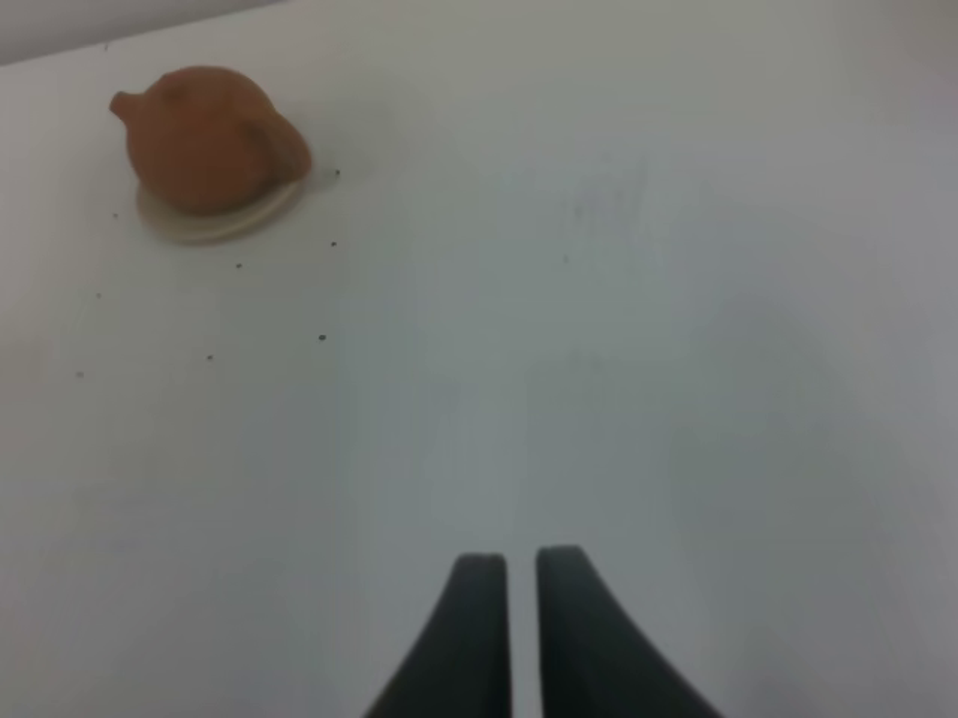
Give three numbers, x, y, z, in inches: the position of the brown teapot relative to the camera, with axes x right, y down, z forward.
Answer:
[-5.9, -4.7, 20.0]
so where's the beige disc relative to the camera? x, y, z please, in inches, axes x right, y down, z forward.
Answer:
[-7.1, -3.1, 21.7]
